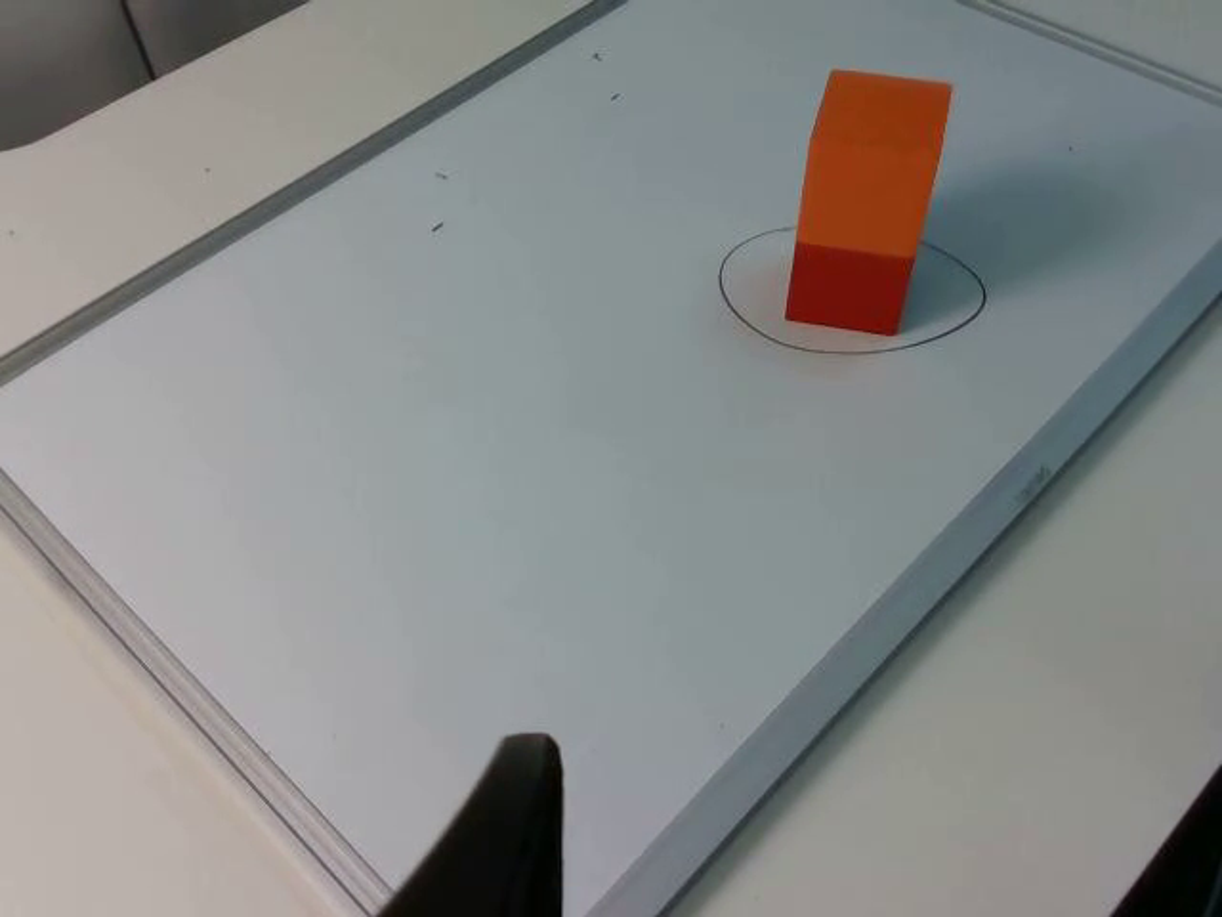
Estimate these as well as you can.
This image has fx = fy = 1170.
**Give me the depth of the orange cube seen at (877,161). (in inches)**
The distance from the camera to the orange cube seen at (877,161) is 17.8 inches.

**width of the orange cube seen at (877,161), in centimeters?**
From the image, the width of the orange cube seen at (877,161) is estimated at 5.1 centimeters.

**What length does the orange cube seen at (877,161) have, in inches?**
In real life, the orange cube seen at (877,161) is about 4.2 inches long.

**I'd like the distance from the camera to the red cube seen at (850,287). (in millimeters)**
The red cube seen at (850,287) sits 507 millimeters from the camera.

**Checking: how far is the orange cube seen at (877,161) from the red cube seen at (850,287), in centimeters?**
The estimated distance from the red cube seen at (850,287) to the orange cube seen at (877,161) is 6.7 centimeters.

